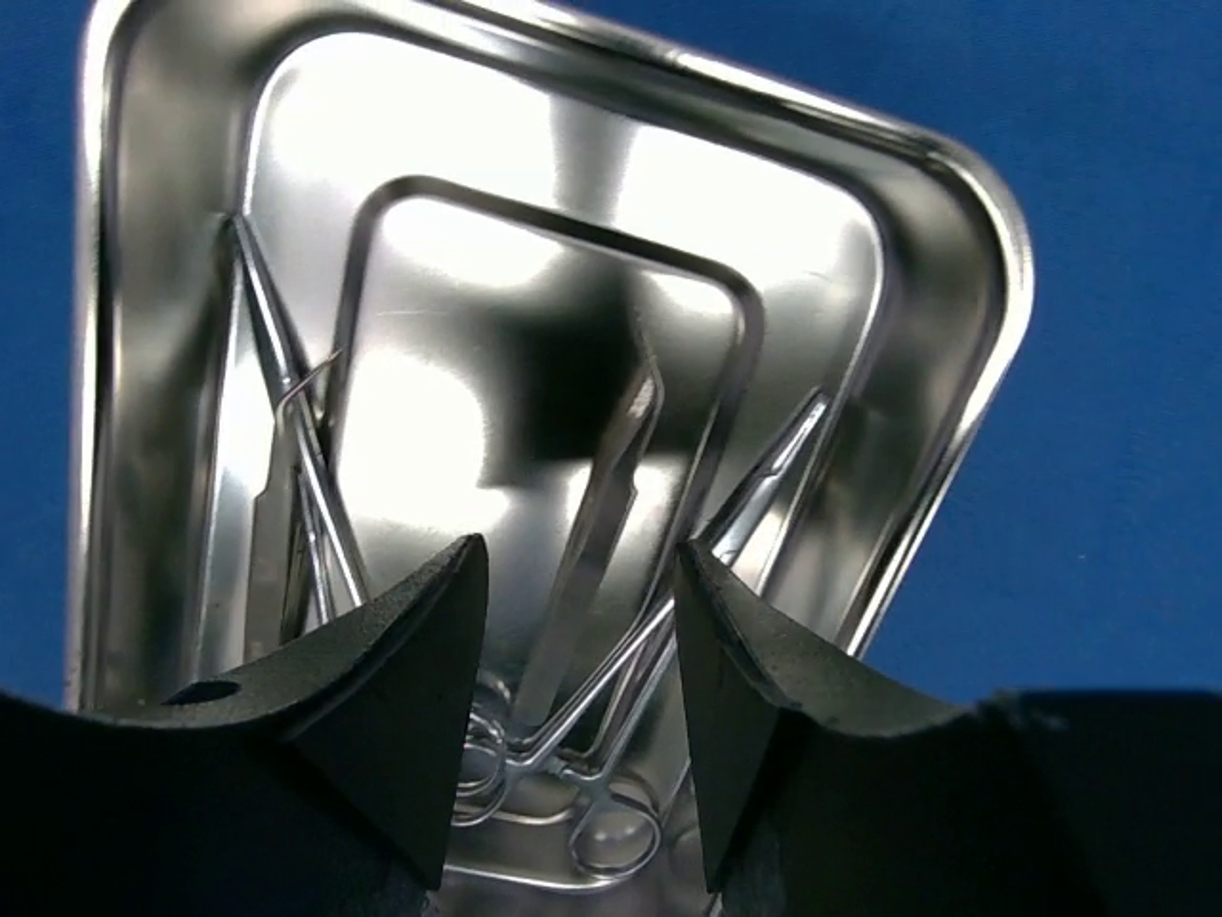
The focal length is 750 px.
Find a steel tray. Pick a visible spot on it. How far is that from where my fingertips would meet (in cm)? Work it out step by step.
Where the fingertips would meet: pixel (581, 553), depth ~ 14.9 cm
Steel tray: pixel (482, 190), depth ~ 16.1 cm
Ahead = object depth - fingertip depth = 16.1 - 14.9 = 1.2 cm
Right of the fingertips ~ -2.2 cm
Down from the fingertips ~ -7.6 cm
Distance = sqrt(ahead**2 + right**2 + down**2) = sqrt(1.2**2 + (-2.2)**2 + (-7.6)**2) = 8.0 cm
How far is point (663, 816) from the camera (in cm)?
22.8
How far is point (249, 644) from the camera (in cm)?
19.9
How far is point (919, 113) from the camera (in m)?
0.16
